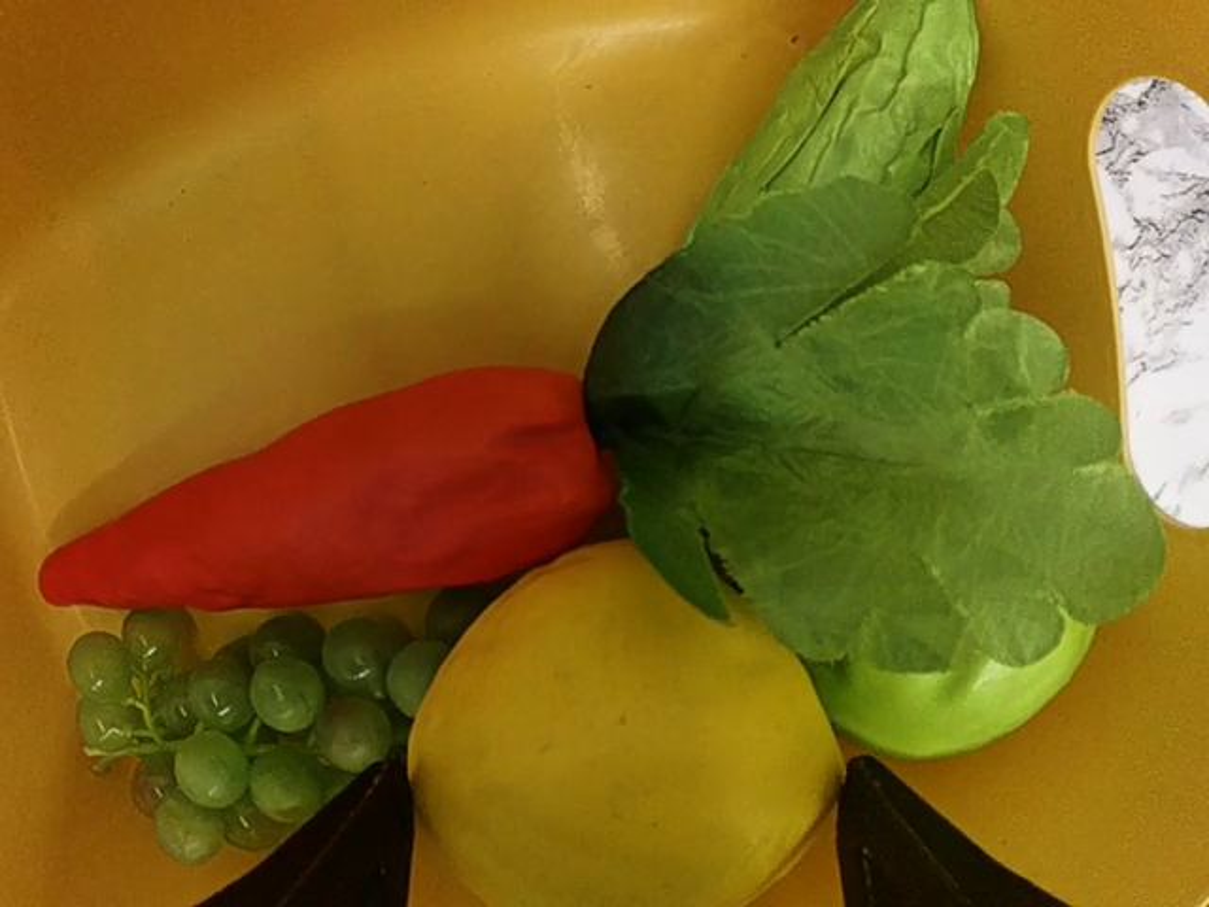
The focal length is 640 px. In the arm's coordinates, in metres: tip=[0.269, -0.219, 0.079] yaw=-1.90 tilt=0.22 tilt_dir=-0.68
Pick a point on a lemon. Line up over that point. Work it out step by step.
Lemon: pixel (618, 751)
Going straight down, the gripper lands at: (622, 797)
Offset right in the image ≈ -0.001 m
Offset up in the image ≈ 0.015 m
Image right, in the arm's axes = (cos(yaw), sin(yaw)) = (cos(-1.90), sin(-1.90)) = (-0.323, -0.946)
Image up, in the arm's axes = (-sin(yaw), cos(yaw)) = (0.946, -0.323)
Move = offset right × image right + offset up × image up = -0.001 × (-0.323, -0.946) + 0.015 × (0.946, -0.323) = (0.015, -0.004) m
Goal = tip + move = (0.269, -0.219) + (0.015, -0.004) = (0.284, -0.223) m
Length of the move = √(0.015² + (-0.004)²) = 0.016 m
Already lined up (within 0.02 m)? 0.016 < 0.02, so yes
